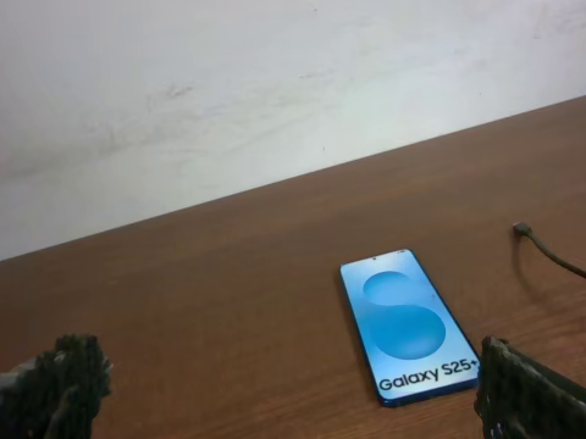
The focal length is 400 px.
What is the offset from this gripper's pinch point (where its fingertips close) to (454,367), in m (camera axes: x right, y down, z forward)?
(0.111, 0.068, 0.175)

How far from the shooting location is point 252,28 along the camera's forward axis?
0.533m

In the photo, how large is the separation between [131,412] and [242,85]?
0.430 m

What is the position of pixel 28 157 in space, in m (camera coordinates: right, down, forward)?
(-0.374, -0.088, 0.563)

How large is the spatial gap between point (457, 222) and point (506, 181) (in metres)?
0.110

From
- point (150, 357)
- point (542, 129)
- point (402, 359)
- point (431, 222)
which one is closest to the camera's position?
point (402, 359)

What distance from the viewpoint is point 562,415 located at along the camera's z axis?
67 mm

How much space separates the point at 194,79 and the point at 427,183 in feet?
1.142

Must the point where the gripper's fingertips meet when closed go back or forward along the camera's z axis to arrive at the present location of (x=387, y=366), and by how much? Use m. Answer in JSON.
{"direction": "forward", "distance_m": 0.189}

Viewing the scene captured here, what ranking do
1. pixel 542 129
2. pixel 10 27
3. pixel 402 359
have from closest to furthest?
pixel 402 359 < pixel 10 27 < pixel 542 129

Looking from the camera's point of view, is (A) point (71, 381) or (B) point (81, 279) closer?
(A) point (71, 381)

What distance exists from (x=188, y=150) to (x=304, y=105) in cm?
18.6

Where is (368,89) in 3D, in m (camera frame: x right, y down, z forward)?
(0.114, -0.196, 0.596)

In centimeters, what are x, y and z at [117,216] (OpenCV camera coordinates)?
(-27.3, -0.5, 62.2)

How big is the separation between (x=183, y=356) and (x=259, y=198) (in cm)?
29.6

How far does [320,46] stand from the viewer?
55.7 centimetres

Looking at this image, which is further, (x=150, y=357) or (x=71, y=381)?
(x=150, y=357)

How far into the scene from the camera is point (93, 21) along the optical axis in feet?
1.646

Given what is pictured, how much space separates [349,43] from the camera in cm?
56.2

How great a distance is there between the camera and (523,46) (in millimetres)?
603

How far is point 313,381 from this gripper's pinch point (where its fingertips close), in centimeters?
22.0

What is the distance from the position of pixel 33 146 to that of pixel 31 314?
0.779 feet

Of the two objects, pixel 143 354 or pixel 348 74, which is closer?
pixel 143 354

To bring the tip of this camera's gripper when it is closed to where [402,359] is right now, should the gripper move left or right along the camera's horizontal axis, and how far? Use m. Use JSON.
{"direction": "right", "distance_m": 0.079}

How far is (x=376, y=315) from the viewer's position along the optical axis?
1.079ft

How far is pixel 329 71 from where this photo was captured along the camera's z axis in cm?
57.5

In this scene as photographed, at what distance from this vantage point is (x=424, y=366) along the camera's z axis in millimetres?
277
